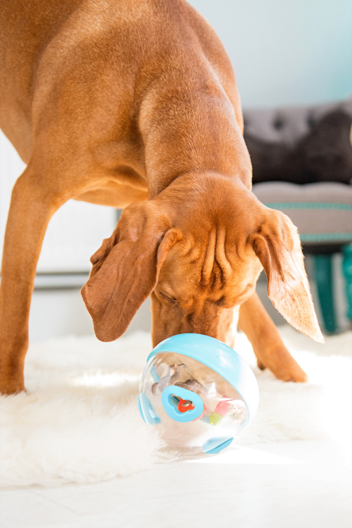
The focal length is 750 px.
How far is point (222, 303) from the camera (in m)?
0.957
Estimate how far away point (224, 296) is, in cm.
95.2
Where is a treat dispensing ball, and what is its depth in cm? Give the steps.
Pixel: (197, 393)
Edges: (154, 348), (237, 433)
Apparent span = √((237 − 154)² + (433 − 348)²) = 119 px
Actual span ≈ 14.0 cm
Depth = focal length × actual span ÷ apparent span = 750 × 14.0 ÷ 119 = 88.2 cm
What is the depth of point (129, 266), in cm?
86.6
